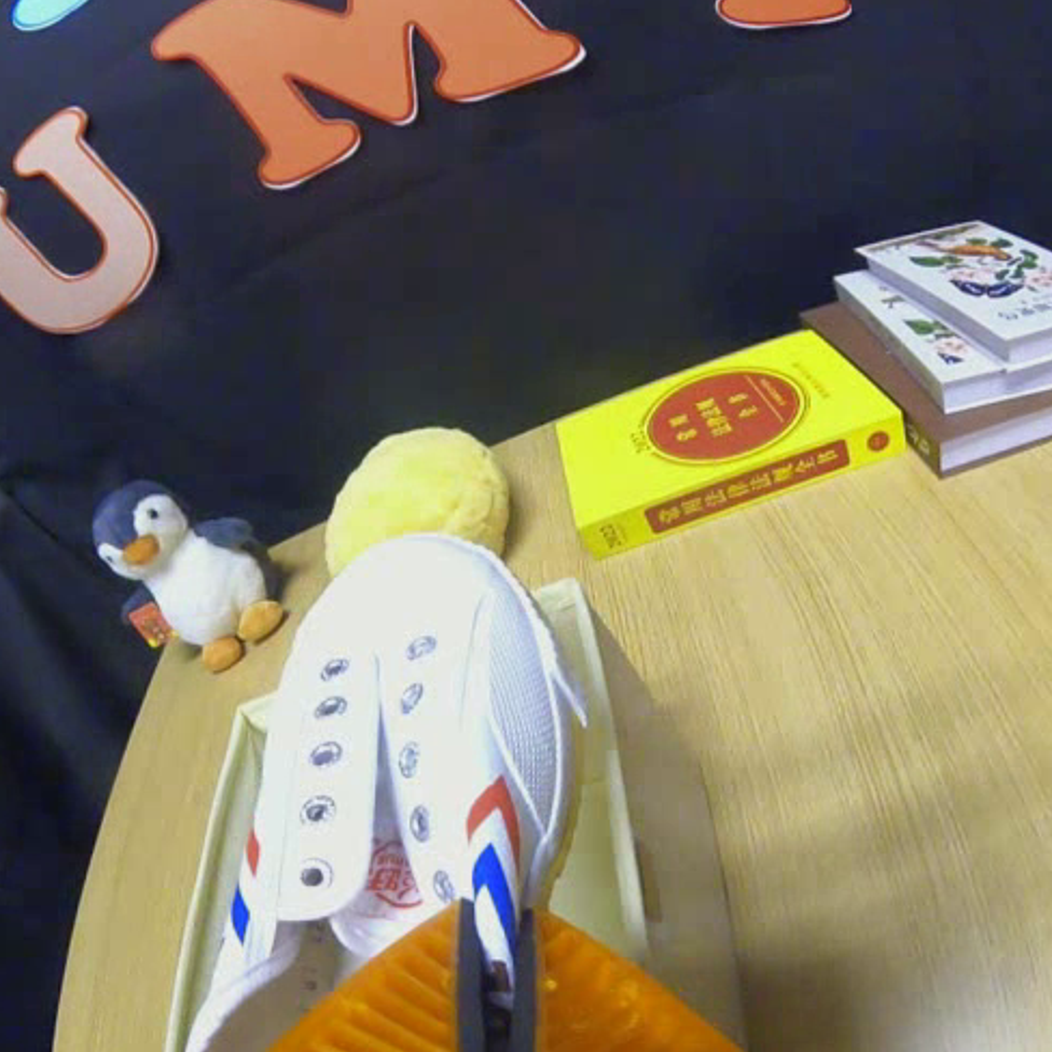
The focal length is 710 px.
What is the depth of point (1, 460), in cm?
89.0
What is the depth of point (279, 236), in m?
0.660
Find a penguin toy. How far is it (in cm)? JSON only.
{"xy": [192, 574], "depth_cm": 66.2}
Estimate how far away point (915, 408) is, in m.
0.447
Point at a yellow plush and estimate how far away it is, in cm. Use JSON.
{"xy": [419, 492], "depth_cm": 54.8}
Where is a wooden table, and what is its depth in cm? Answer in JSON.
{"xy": [1033, 768], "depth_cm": 27.8}
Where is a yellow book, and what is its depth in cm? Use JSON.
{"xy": [725, 445], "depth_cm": 52.0}
